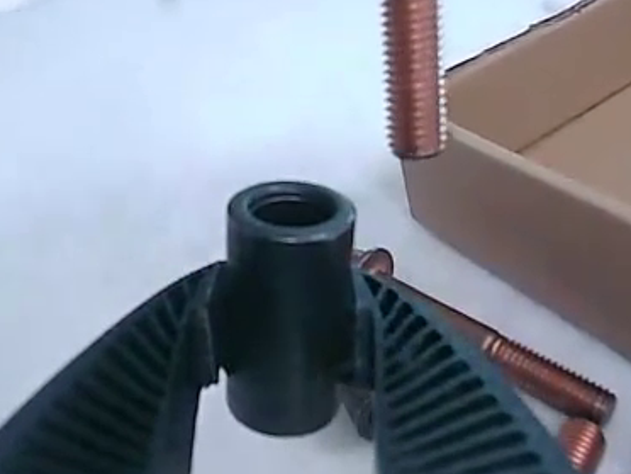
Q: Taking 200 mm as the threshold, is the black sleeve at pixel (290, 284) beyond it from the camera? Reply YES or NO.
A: NO.
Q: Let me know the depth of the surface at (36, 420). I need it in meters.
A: 0.092 m.
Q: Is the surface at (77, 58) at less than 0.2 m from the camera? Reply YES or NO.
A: NO.
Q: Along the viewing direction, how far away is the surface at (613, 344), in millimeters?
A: 185 mm.
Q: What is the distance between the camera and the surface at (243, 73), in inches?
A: 13.0 in.
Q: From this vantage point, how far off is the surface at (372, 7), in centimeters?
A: 37.5 cm.
